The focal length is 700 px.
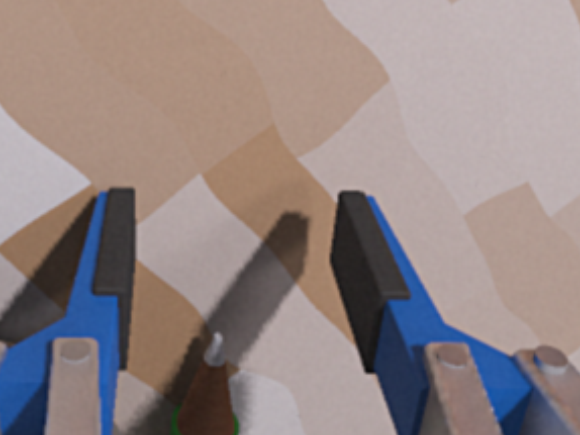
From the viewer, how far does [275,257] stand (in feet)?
0.591

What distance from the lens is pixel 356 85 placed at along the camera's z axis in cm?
16.2

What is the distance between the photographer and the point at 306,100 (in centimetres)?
15.9

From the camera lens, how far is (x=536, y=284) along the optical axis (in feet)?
0.729

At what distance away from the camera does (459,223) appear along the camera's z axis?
19.7 cm

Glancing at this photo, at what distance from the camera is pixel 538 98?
18.4cm

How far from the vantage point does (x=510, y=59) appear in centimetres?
17.4
